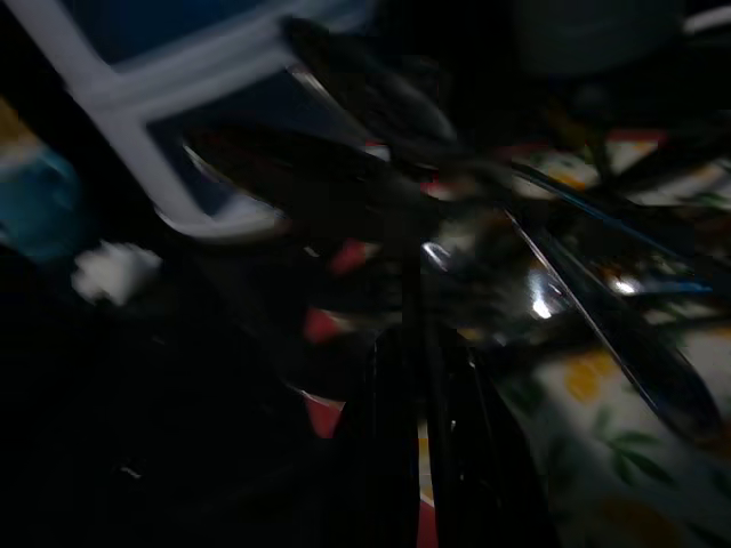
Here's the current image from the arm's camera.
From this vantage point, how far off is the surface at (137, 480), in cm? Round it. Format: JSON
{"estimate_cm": 21}

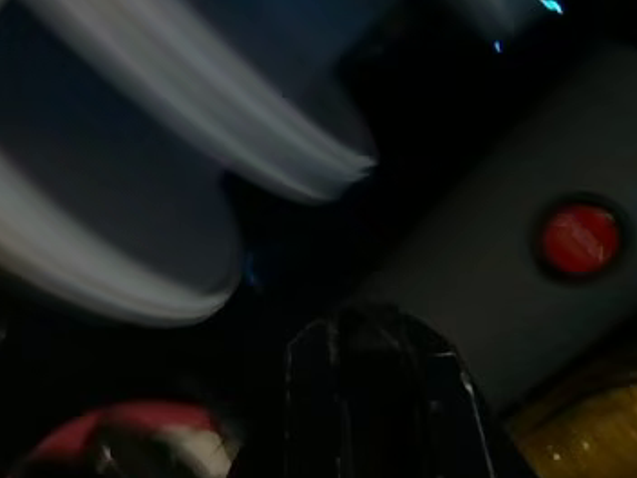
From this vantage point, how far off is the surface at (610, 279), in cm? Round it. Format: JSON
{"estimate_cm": 38}

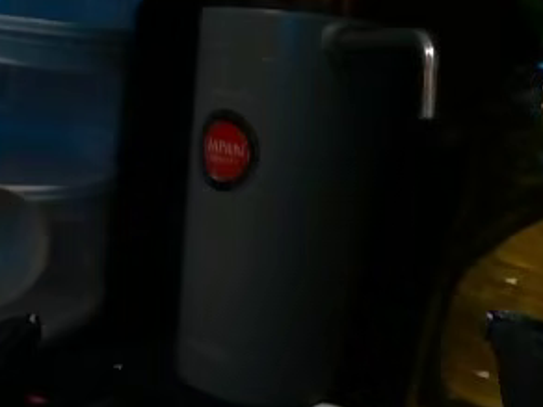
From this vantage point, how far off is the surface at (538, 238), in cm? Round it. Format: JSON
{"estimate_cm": 45}

